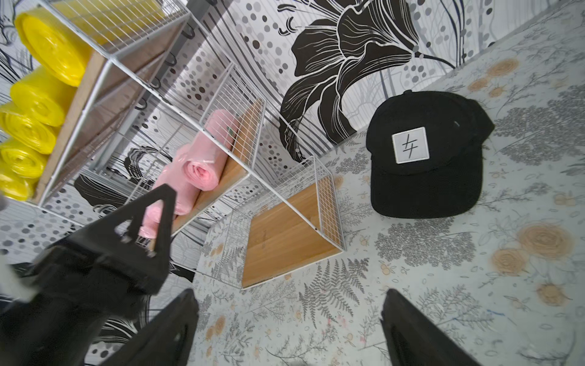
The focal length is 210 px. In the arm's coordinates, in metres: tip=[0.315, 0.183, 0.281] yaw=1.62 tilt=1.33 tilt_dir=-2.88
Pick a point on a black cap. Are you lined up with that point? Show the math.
Black cap: pixel (424, 177)
Where the gripper would land, going straight down: (439, 365)
Error right in the picture ≈ 0.084 m (as if seen from straight overhead; perspective puts the point's pixel left of the landing spot)
Error up in the picture ≈ 0.218 m
Picture right, in the arm's axes = (cos(yaw), sin(yaw)) = (cos(1.62), sin(1.62)) = (-0.049, 0.999)
Picture up, in the arm's axes = (-sin(yaw), cos(yaw)) = (-0.999, -0.049)
Move = error right * picture right + error up * picture up = 0.084 * (-0.049, 0.999) + 0.218 * (-0.999, -0.049) = (-0.222, 0.073) m
Target = tip + move = (0.315, 0.183) + (-0.222, 0.073) = (0.093, 0.256) m
Length of the move = sqrt((-0.222)^2 + 0.073^2) = 0.234 m
Lined up (within 0.02 m)? 0.234 >= 0.02, so no
